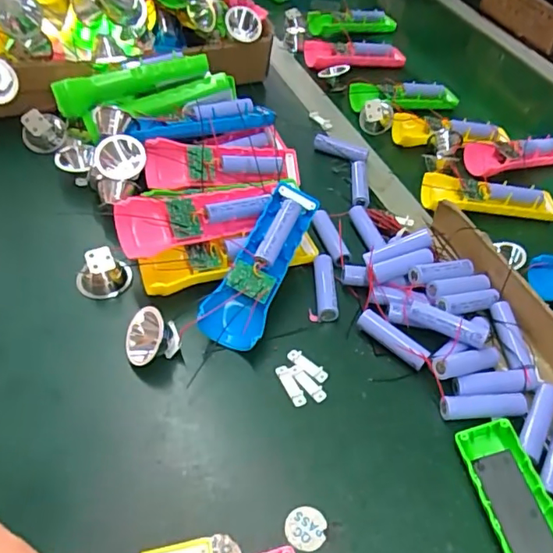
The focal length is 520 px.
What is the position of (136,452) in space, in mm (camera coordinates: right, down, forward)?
(-96, 123, 368)

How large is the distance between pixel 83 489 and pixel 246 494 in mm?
108

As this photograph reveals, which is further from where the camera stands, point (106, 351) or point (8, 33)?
point (8, 33)

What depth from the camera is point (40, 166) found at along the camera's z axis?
590 mm

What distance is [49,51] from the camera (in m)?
0.60

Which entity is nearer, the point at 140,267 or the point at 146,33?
the point at 140,267

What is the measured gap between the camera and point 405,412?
1.305ft

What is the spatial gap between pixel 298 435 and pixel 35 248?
0.31 meters

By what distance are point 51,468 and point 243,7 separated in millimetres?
565

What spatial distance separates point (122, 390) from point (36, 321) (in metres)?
0.10

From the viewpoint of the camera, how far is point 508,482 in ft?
1.15

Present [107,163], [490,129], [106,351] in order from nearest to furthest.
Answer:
[106,351] → [107,163] → [490,129]

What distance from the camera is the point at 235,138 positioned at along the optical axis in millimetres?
584

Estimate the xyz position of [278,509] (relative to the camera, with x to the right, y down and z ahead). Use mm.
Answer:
(2, 156, 345)

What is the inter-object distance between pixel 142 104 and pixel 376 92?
12.34 inches

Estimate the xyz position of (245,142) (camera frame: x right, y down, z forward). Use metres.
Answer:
(-0.033, -0.147, 0.584)

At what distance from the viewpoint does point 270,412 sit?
1.292ft

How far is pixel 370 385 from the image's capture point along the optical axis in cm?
41.4

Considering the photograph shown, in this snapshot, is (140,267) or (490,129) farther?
(490,129)

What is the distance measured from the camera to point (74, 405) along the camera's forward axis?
39.7 centimetres

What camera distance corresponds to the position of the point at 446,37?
39.69 inches

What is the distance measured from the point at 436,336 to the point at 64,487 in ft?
1.00

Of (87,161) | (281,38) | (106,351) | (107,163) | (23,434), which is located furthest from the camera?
(281,38)
